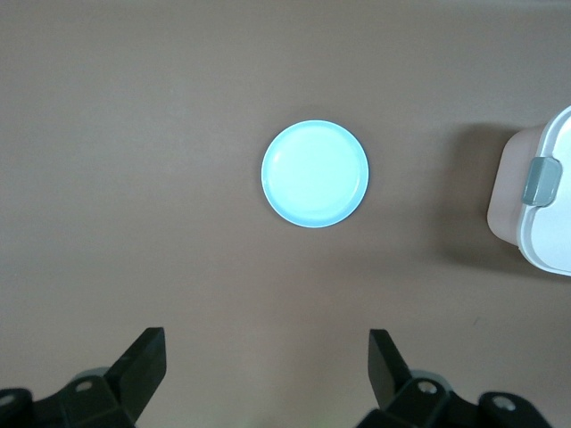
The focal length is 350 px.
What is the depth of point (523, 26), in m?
0.576
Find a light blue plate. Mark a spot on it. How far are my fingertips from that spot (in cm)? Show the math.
Where the fingertips would meet: pixel (266, 348), depth: about 16.4 cm
Light blue plate: pixel (314, 165), depth: about 61.0 cm
Forward = object depth - fingertip depth = 61.0 - 16.4 = 44.6 cm
Right of the fingertips: about 5.6 cm
Down from the fingertips: about -15.5 cm
Total distance = sqrt(forward^2 + right^2 + down^2) = sqrt(44.6^2 + 5.6^2 + (-15.5)^2) = 47.5 cm
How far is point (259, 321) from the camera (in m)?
0.660
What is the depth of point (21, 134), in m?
0.621
